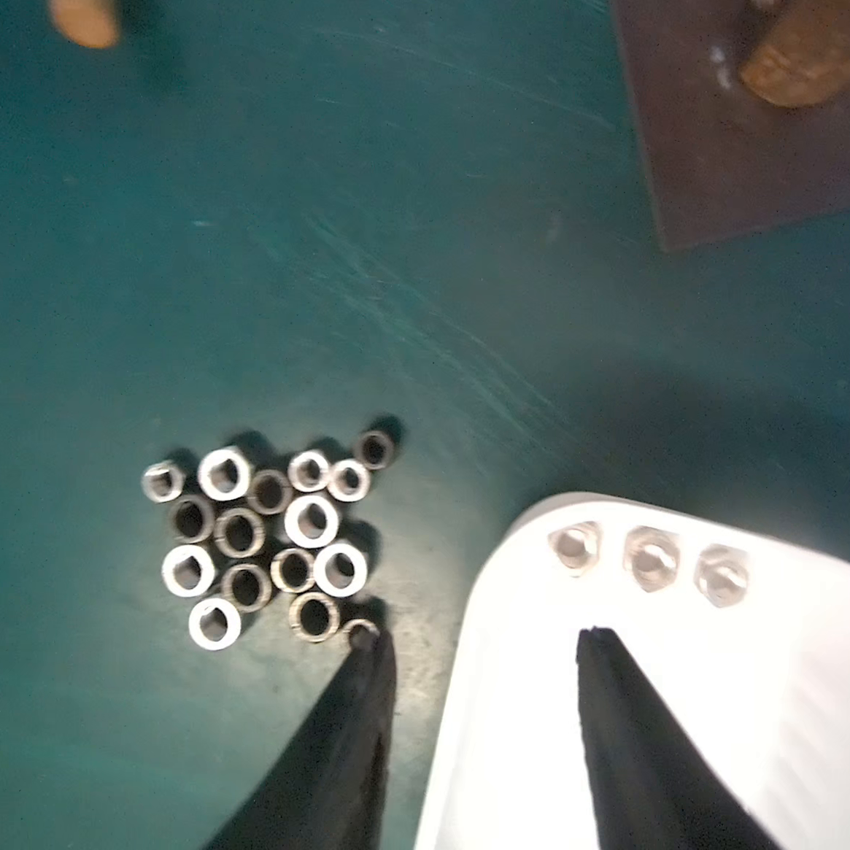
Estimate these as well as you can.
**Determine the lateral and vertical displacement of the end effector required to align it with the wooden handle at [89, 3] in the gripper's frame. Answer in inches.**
It's 6.6 in left and 5.4 in up in the gripper's frame.

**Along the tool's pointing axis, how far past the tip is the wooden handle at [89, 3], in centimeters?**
Looks like 19.6 cm.

